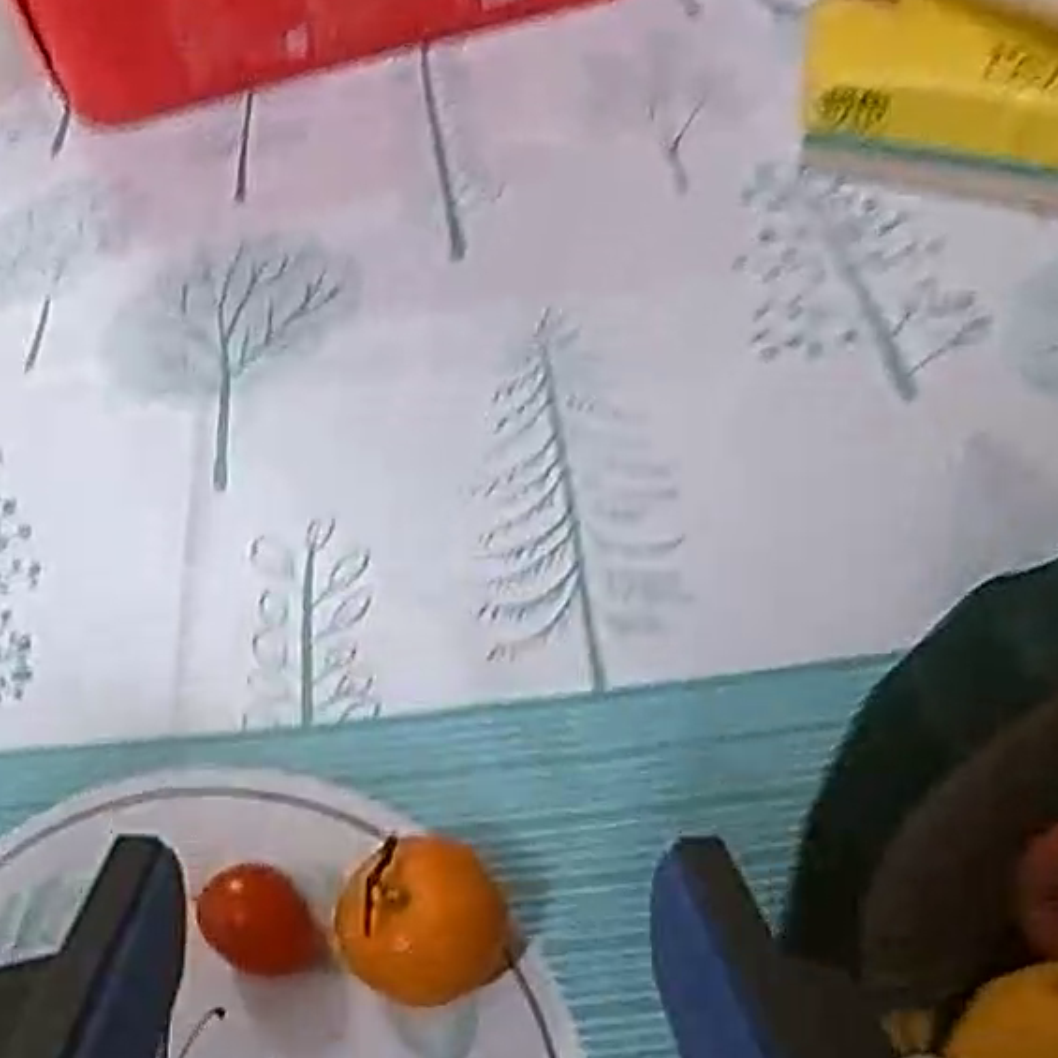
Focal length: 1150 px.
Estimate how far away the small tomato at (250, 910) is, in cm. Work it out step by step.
True size ~ 3.0 cm
Endpoints: (228, 865), (283, 976)
Size in pixels = sqrt((283 - 228)**2 + (976 - 865)**2) = 124 px
Distance = focal length * true size / size in pixels = 1150 * 3.0 / 124 = 27.8 cm
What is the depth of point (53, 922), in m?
0.288
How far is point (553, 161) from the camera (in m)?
0.430
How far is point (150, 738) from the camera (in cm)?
31.6
